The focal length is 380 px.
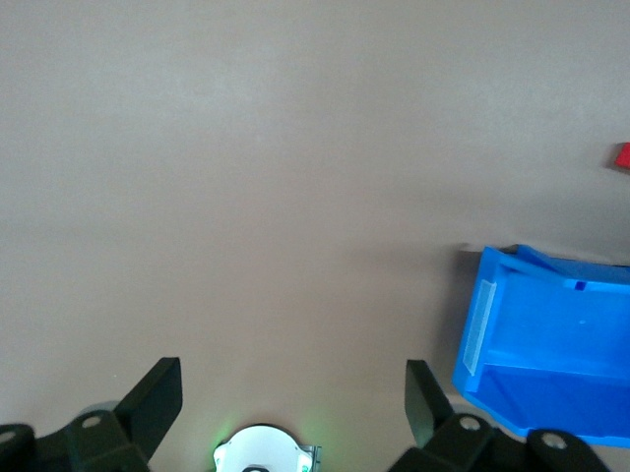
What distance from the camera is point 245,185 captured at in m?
0.594

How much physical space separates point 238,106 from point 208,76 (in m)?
0.060

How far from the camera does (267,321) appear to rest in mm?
653

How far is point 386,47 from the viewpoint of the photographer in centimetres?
52.9

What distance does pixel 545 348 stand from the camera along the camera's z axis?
637mm

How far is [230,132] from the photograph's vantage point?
22.54 inches

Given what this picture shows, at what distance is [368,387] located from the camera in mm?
678

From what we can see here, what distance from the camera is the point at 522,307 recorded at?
0.619 meters

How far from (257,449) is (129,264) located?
40.9 cm

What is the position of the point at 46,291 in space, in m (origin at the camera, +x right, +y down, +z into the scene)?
(-0.474, 0.090, 0.660)

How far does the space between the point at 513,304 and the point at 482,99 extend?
1.069 ft

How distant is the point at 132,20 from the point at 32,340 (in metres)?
0.578

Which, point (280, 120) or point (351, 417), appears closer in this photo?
point (280, 120)

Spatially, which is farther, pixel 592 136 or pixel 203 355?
pixel 203 355

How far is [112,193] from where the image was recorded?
60.6 centimetres

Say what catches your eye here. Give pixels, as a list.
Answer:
- red cube [623, 154]

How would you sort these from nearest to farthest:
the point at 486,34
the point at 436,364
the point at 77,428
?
the point at 77,428
the point at 486,34
the point at 436,364

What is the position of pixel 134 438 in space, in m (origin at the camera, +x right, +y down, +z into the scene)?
(-0.056, 0.060, 0.115)
